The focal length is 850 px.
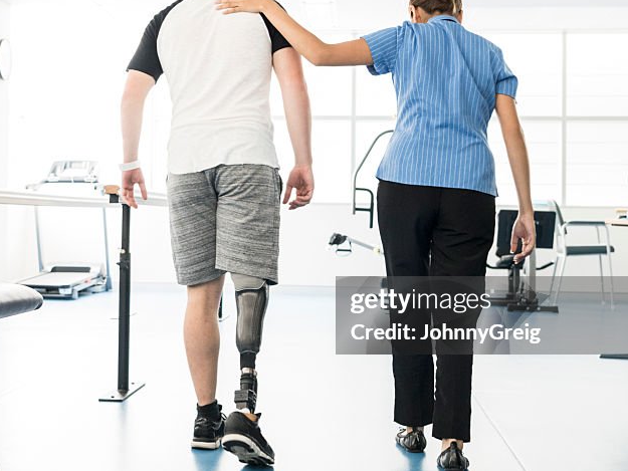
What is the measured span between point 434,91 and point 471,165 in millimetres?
213

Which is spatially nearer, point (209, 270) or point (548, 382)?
point (209, 270)

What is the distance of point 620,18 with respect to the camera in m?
8.19

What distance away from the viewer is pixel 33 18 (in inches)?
321

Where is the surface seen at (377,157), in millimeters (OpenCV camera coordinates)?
(655, -821, 8929)

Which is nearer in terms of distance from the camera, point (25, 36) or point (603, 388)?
point (603, 388)

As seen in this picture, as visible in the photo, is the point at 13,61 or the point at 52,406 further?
the point at 13,61

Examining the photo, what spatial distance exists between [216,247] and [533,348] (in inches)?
113

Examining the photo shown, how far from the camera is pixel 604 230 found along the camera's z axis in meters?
8.75

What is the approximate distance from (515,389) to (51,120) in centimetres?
630

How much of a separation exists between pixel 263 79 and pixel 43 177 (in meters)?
6.44

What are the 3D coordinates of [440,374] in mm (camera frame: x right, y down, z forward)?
(318, 350, 2212)

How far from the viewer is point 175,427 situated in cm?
259

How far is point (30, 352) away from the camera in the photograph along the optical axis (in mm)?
3945

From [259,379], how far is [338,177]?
5579 millimetres

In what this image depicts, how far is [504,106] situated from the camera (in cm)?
225

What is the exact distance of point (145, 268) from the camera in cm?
851

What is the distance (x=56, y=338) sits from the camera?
446 cm

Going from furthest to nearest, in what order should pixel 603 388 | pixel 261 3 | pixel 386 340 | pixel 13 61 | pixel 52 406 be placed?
pixel 13 61 > pixel 386 340 > pixel 603 388 > pixel 52 406 > pixel 261 3

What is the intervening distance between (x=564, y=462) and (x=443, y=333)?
52 centimetres

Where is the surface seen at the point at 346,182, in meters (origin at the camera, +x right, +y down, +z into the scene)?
(0.33, -0.56, 8.86)

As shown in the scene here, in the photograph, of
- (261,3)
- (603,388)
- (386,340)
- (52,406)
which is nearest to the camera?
(261,3)

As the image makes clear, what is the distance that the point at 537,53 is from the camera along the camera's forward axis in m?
8.82
